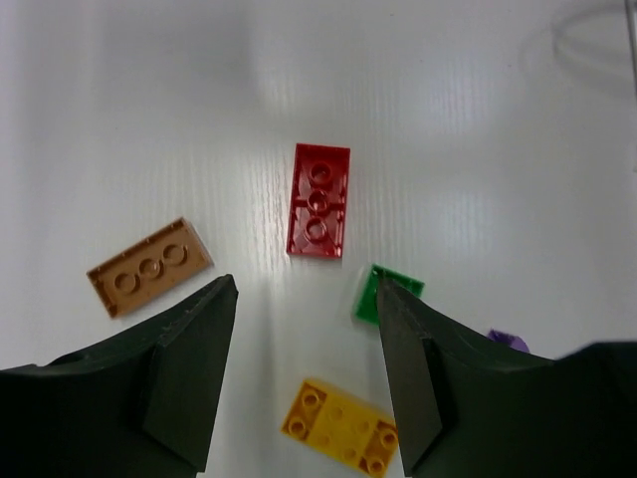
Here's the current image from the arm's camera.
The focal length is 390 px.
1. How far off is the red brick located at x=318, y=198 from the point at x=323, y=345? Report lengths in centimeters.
8.8 cm
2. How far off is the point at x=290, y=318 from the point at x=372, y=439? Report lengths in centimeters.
8.2 cm
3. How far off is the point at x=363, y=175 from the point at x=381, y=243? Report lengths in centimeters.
4.4 cm
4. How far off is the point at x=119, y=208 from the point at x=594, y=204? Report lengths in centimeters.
30.1 cm
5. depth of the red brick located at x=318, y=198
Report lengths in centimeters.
22.5 cm
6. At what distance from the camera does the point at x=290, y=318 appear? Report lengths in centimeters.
23.6 cm
